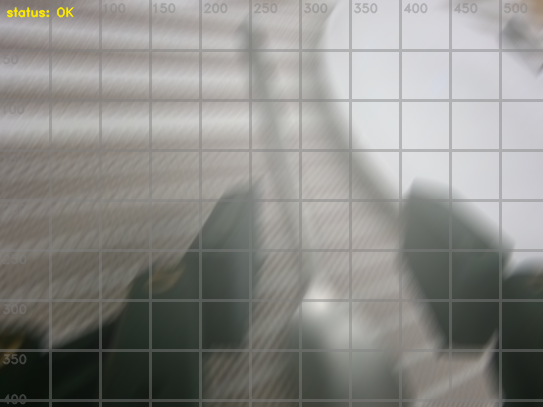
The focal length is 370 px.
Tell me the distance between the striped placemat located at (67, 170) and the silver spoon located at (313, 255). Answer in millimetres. 85 mm.
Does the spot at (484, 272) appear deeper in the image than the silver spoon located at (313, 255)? Nope.
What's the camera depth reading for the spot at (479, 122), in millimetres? 208 mm.
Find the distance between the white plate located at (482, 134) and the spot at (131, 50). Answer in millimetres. 186 mm.
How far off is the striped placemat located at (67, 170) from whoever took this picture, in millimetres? 121 mm.
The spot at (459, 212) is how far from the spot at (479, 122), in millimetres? 156 mm.
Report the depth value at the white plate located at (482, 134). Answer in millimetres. 202 mm.
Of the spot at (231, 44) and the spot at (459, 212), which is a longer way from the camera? The spot at (231, 44).
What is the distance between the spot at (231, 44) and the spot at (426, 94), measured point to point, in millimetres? 111 mm.
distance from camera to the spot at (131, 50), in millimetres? 154 mm.
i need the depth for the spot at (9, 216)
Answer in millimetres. 109 mm.
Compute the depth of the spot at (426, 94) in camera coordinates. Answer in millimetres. 203 mm.
